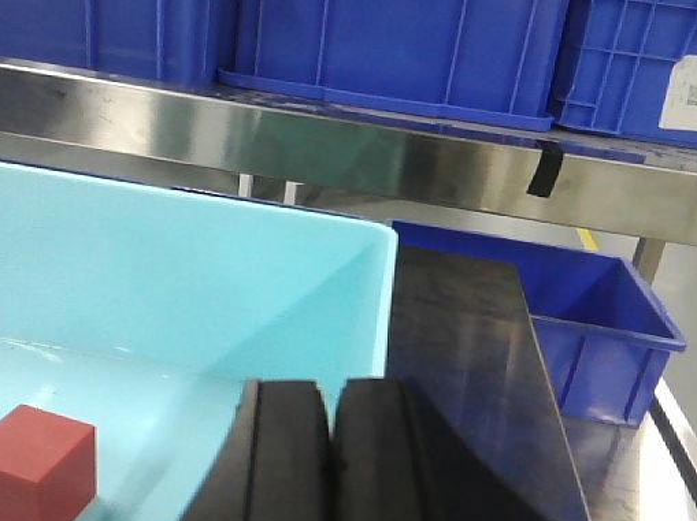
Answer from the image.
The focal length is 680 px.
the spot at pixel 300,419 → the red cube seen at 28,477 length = 18.0 centimetres
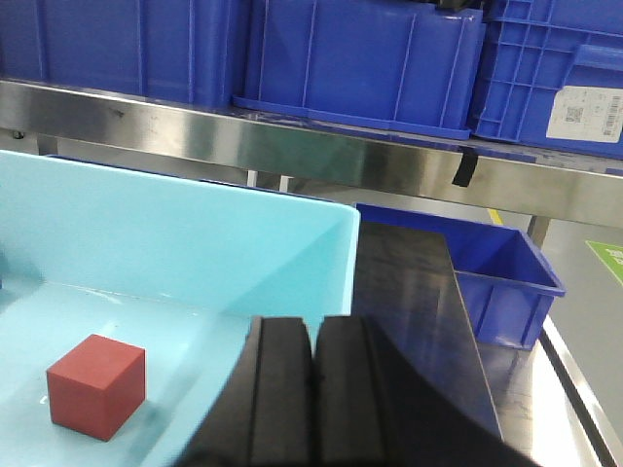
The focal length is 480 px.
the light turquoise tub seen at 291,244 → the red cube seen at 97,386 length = 15.1 centimetres
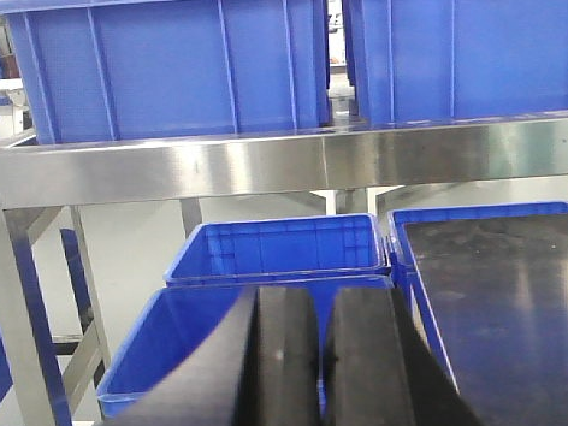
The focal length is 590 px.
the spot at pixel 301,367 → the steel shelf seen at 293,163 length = 51.9 centimetres
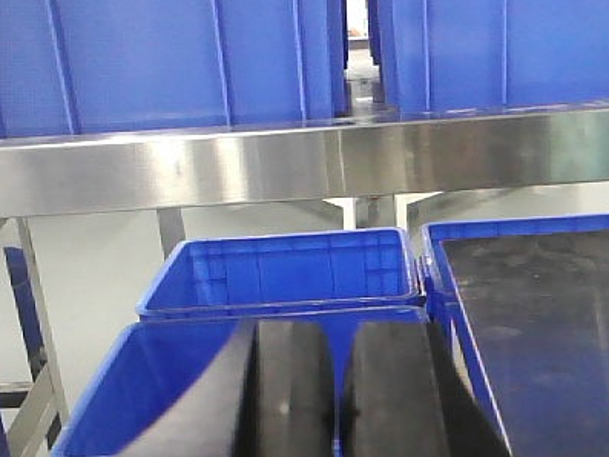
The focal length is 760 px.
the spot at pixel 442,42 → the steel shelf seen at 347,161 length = 13.5 centimetres
